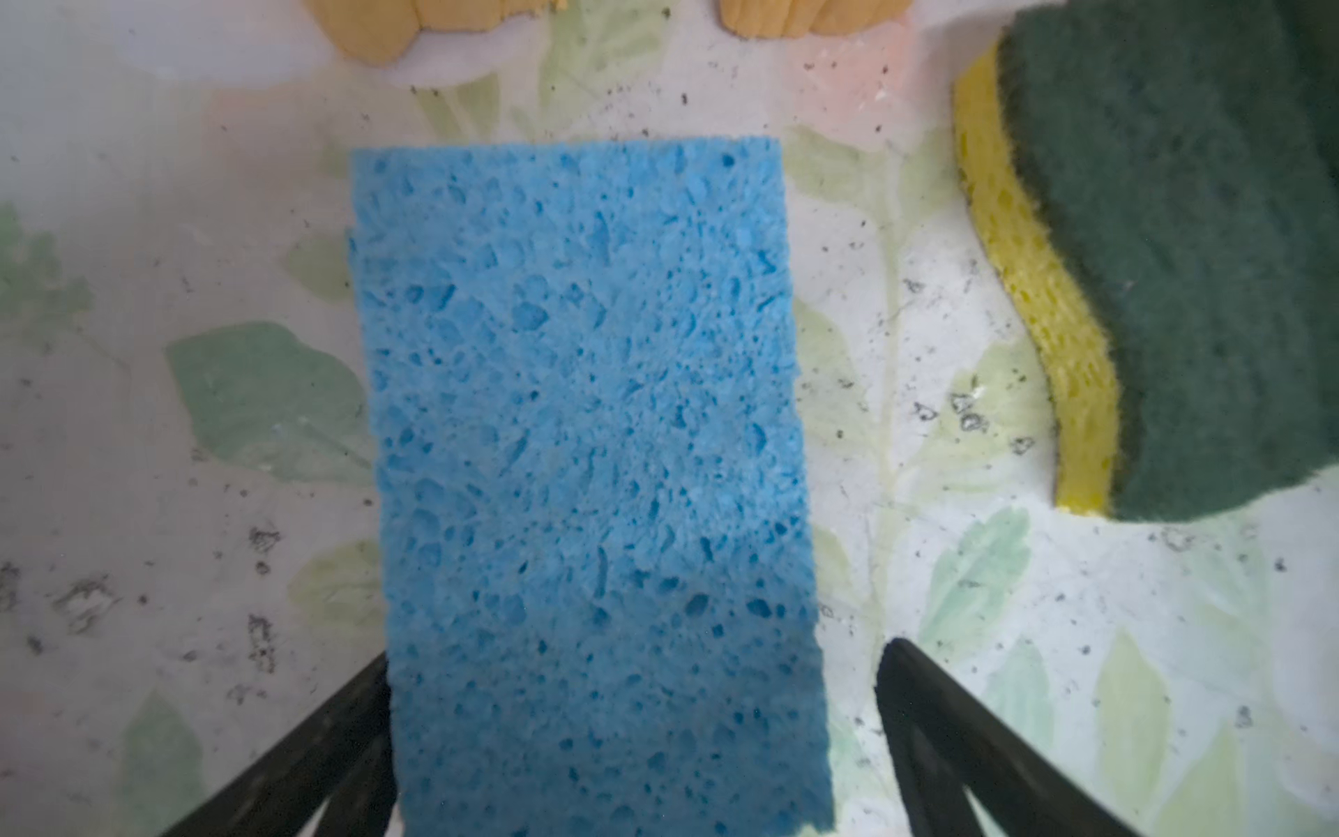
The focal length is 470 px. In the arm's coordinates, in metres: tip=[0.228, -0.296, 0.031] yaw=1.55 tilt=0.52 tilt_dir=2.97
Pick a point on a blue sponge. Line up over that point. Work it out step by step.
Blue sponge: pixel (574, 280)
Where the gripper would land: (649, 675)
Offset right in the image ≈ -0.014 m
Offset up in the image ≈ 0.071 m
Image right, in the arm's axes = (cos(yaw), sin(yaw)) = (cos(1.55), sin(1.55)) = (0.021, 1.000)
Image up, in the arm's axes = (-sin(yaw), cos(yaw)) = (-1.000, 0.021)
Move = offset right · image right + offset up · image up = -0.014 · (0.021, 1.000) + 0.071 · (-1.000, 0.021) = (-0.071, -0.013) m
Target = tip + move = (0.228, -0.296) + (-0.071, -0.013) = (0.157, -0.309) m
Length of the move = √((-0.071)² + (-0.013)²) = 0.072 m
Lined up before the move (within 0.02 m)? 0.072 ≥ 0.02, so no
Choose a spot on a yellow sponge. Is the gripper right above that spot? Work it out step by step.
Yellow sponge: pixel (1048, 300)
Where the gripper would land: (649, 675)
Offset right in the image ≈ 0.097 m
Offset up in the image ≈ 0.075 m
Image right, in the arm's axes = (cos(yaw), sin(yaw)) = (cos(1.55), sin(1.55)) = (0.021, 1.000)
Image up, in the arm's axes = (-sin(yaw), cos(yaw)) = (-1.000, 0.021)
Move = offset right · image right + offset up · image up = 0.097 · (0.021, 1.000) + 0.075 · (-1.000, 0.021) = (-0.073, 0.099) m
Target = tip + move = (0.228, -0.296) + (-0.073, 0.099) = (0.155, -0.197) m
Length of the move = √((-0.073)² + 0.099²) = 0.123 m
Lined up (within 0.02 m)? 0.123 ≥ 0.02, so no
